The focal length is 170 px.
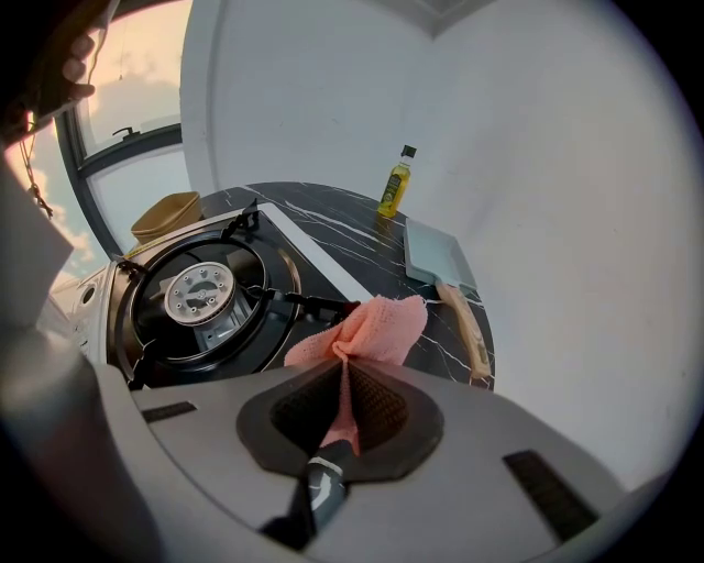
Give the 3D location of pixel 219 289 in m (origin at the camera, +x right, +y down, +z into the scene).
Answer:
(-0.118, 0.011, 0.128)

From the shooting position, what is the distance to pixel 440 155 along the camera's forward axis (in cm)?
60.3

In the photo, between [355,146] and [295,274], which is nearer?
[295,274]

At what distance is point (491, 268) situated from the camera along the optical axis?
1.743 feet

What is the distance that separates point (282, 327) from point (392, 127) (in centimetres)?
105.2

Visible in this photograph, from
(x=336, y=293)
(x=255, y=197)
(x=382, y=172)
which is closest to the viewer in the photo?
(x=336, y=293)

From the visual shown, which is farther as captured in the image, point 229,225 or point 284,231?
point 284,231

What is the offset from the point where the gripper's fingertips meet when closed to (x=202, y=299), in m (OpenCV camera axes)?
(-0.124, -0.033, 0.013)

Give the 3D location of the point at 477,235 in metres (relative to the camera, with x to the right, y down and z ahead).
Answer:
(0.511, -0.168, 0.558)

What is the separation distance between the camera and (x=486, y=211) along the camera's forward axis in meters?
0.503

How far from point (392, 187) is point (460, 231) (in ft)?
1.347

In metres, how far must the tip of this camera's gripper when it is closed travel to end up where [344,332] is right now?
0.016

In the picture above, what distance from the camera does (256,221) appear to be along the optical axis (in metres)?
0.199

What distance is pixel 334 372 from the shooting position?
9.3cm

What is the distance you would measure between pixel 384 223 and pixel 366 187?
61.4 cm

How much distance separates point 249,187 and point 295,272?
49.2cm

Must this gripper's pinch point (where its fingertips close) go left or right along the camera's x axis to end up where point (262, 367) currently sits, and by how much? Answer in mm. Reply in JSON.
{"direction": "left", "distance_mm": 51}

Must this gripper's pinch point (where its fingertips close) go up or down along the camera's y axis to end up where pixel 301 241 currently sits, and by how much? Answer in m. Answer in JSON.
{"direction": "up", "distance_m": 0.097}

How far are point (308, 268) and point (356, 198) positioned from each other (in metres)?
0.461

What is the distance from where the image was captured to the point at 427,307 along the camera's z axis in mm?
279

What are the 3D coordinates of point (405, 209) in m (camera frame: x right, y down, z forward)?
(0.314, -0.387, 0.875)

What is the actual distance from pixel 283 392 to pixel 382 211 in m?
0.510

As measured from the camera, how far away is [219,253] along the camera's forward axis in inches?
5.84

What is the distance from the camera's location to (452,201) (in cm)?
62.2

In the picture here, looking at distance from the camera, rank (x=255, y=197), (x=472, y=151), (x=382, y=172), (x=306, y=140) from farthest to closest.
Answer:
1. (x=382, y=172)
2. (x=306, y=140)
3. (x=472, y=151)
4. (x=255, y=197)

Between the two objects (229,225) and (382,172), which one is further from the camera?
(382,172)

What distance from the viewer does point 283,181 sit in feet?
1.710
